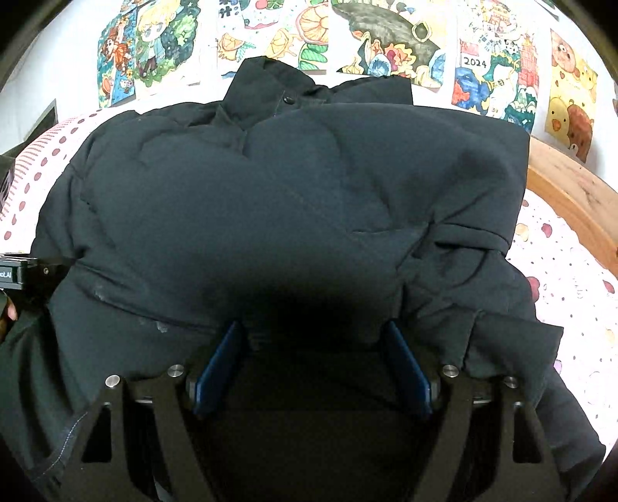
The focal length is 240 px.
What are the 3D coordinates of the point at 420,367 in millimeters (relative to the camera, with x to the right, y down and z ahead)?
(38, 37, 70)

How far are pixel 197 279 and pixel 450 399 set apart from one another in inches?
4.62

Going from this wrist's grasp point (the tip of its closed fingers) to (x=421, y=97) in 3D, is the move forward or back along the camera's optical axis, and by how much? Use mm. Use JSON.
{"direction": "forward", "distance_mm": 255}

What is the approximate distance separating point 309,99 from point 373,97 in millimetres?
74

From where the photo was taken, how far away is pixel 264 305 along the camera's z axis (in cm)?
11.0

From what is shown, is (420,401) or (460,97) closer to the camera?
(420,401)

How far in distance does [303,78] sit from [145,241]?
0.279m

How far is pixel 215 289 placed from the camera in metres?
0.110

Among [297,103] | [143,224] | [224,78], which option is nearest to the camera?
[143,224]

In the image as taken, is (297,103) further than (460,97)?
No

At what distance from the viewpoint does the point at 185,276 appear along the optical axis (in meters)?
0.109

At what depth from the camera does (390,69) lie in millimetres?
360

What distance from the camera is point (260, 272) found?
10.8 centimetres

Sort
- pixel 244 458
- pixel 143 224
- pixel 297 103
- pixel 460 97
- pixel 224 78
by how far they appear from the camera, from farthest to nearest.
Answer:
pixel 224 78
pixel 460 97
pixel 297 103
pixel 143 224
pixel 244 458

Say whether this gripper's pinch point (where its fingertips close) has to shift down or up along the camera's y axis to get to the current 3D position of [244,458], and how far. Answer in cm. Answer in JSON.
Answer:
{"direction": "down", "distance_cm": 2.2}

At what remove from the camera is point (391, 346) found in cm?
9.5

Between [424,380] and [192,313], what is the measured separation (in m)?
0.111

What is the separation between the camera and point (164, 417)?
46 millimetres

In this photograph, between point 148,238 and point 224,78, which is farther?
point 224,78

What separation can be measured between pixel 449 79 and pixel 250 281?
569mm

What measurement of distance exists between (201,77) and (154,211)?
22.34 inches

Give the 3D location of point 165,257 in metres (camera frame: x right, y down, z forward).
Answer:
(-0.075, -0.002, 0.107)

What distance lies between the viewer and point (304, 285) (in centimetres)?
10.8

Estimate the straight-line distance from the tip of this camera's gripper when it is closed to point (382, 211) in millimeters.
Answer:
78

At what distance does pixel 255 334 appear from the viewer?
112 mm

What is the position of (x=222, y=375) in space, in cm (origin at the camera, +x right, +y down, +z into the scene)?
(-3.4, 4.4, 7.9)

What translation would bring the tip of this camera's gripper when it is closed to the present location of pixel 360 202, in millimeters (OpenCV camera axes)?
(28, -71, 5)
